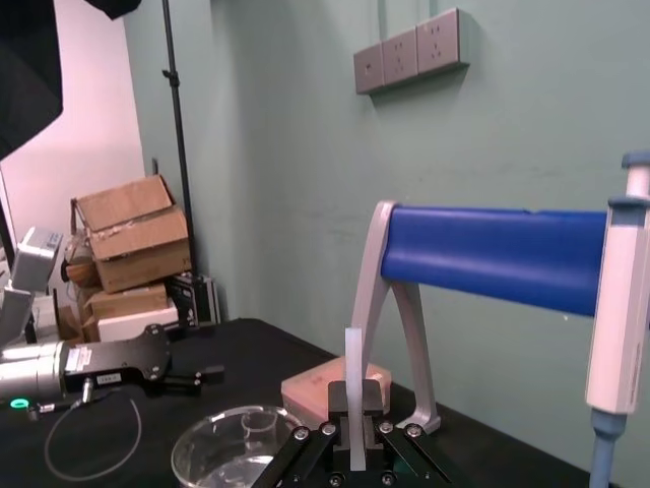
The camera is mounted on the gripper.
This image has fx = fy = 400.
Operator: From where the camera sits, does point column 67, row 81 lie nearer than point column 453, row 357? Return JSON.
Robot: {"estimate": false}
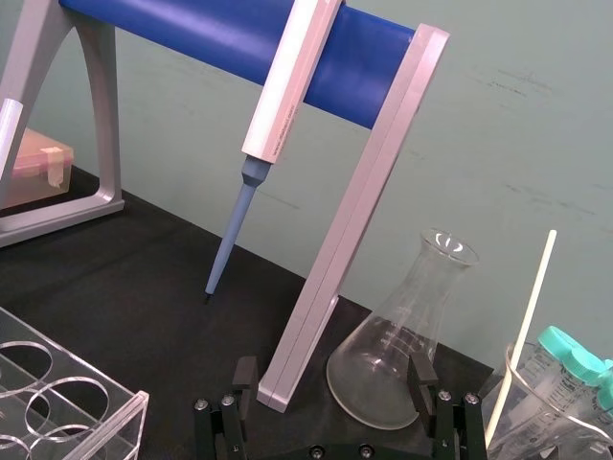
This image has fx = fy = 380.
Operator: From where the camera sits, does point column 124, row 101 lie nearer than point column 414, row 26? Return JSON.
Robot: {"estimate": false}
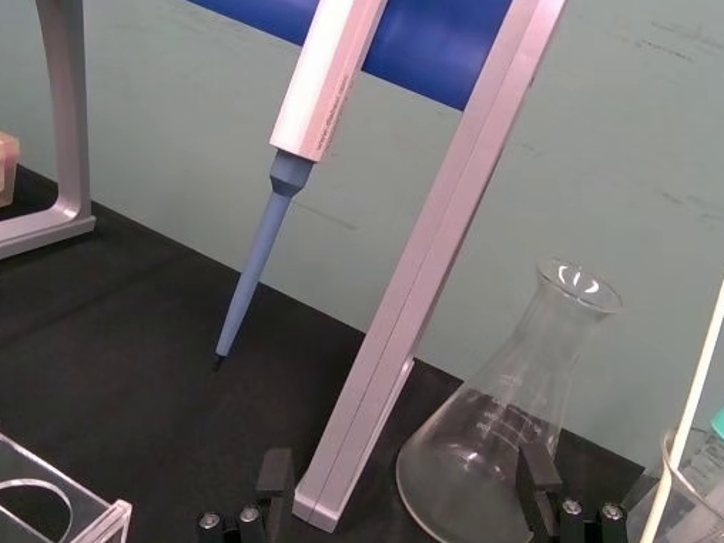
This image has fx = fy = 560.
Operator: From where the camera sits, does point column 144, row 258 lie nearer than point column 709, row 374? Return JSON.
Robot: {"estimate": true}
